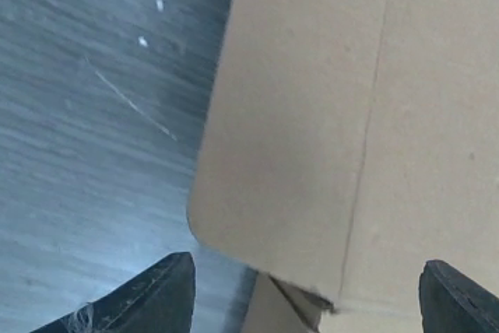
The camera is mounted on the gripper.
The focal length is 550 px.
L/R of the cardboard at pixel x=487, y=69 w.r.t. gripper: Right.
end effector to the cardboard at pixel x=487, y=69 axial: 100 mm.
